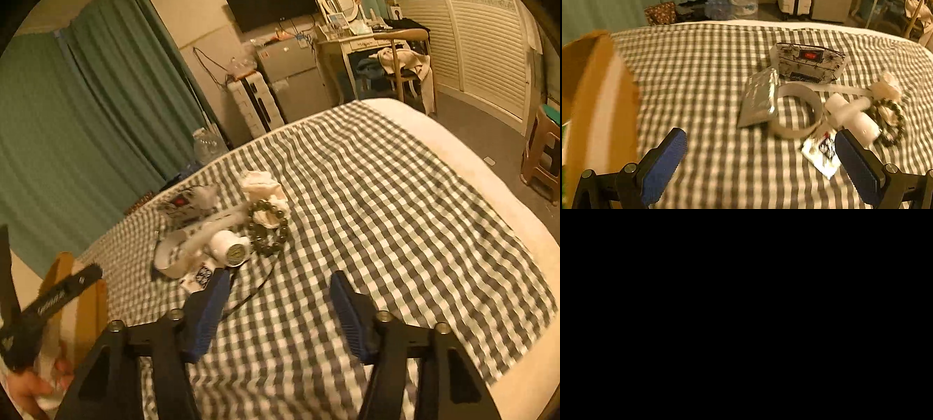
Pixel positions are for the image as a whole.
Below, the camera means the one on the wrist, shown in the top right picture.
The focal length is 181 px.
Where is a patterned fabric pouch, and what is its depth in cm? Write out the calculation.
Position in the image: (809, 62)
Endpoints: (771, 60), (844, 67)
Size in the image = √((844 − 771)² + (67 − 60)²) = 73 px
True size ≈ 12.4 cm
Distance from the camera = focal length × true size / size in the image = 181 × 12.4 / 73 = 30.7 cm
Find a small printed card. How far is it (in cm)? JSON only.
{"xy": [821, 150], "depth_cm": 22.7}
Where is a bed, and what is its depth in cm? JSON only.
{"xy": [720, 59], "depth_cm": 33.7}
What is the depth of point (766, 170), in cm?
20.9
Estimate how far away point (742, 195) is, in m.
0.186
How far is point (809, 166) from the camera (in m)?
0.214
